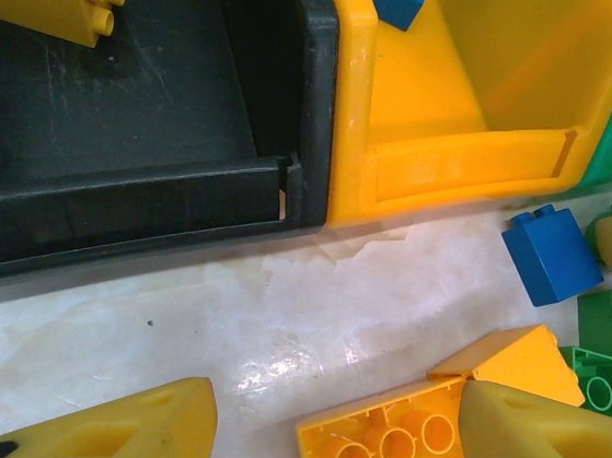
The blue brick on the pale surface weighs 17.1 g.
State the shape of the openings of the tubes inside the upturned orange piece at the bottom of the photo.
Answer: The tube openings are round.
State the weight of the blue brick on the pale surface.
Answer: 17.1 g
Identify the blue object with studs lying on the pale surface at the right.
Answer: It is a blue toy building brick.
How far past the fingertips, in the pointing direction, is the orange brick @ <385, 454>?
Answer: 1.1in
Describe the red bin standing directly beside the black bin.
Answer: The bin directly beside the black one is yellow-orange, not red.
